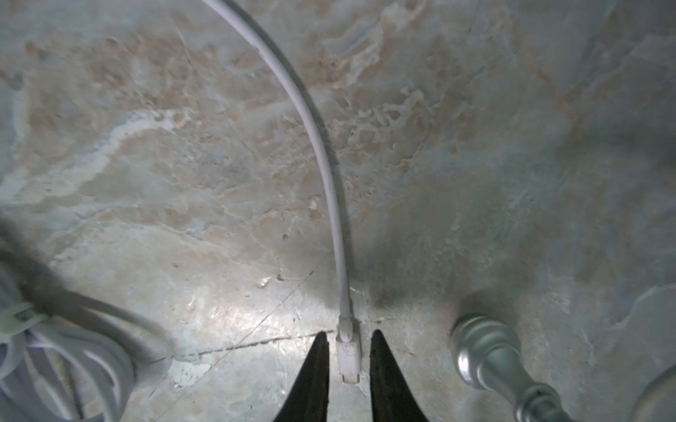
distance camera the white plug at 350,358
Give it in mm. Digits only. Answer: 112
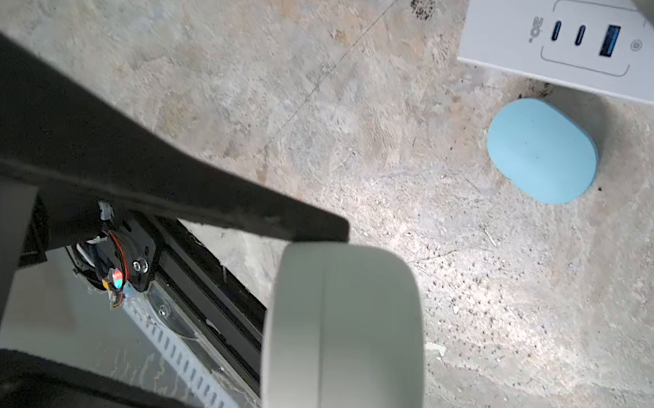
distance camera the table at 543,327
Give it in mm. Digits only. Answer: 267
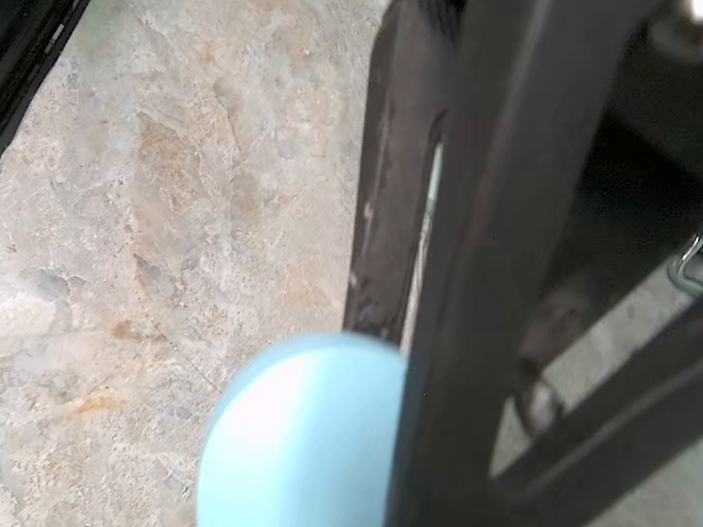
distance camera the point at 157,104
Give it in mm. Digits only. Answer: 369
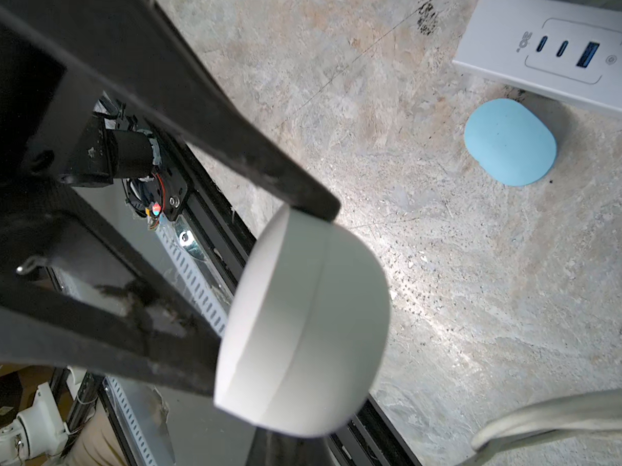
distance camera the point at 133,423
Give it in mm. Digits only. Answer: 646
